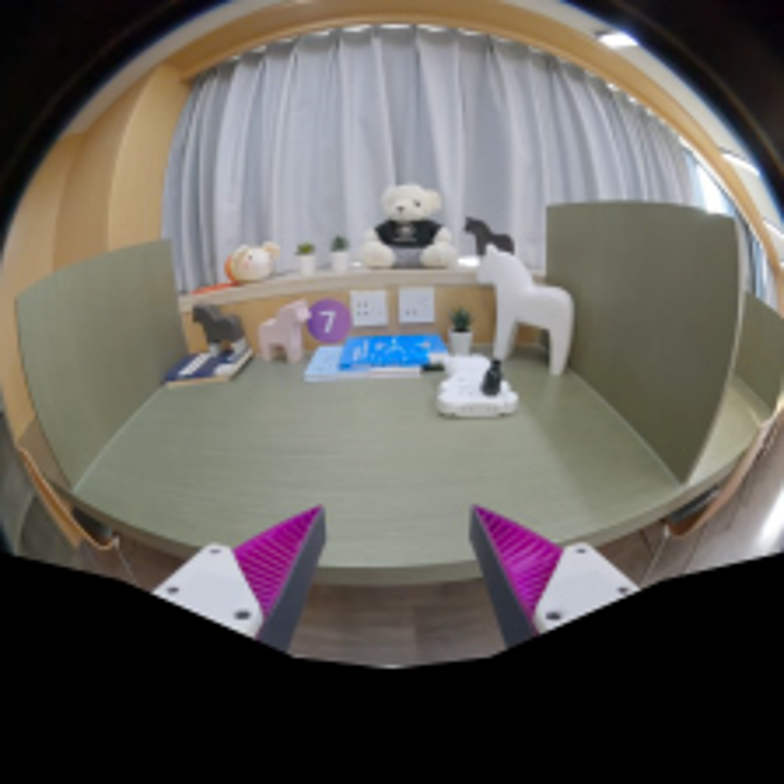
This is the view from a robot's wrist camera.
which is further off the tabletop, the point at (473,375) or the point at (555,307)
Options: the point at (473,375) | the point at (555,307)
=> the point at (555,307)
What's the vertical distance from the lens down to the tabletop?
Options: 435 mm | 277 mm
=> 277 mm
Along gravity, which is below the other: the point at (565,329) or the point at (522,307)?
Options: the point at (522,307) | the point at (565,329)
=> the point at (565,329)
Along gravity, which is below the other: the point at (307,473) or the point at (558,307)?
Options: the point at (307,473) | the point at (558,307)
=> the point at (307,473)
